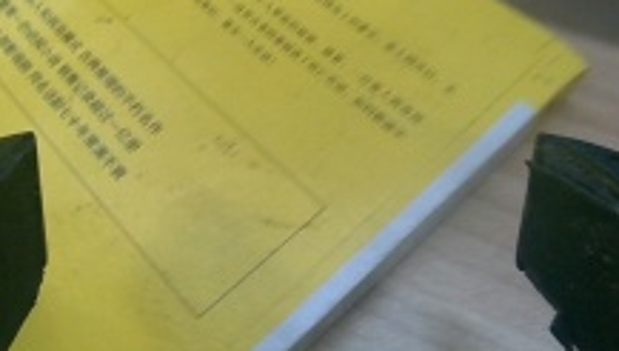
Prompt: Find the book. Give the pixel, then the depth in millimeters.
Response: column 95, row 75, 141 mm

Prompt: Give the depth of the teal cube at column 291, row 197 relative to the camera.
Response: Not found.

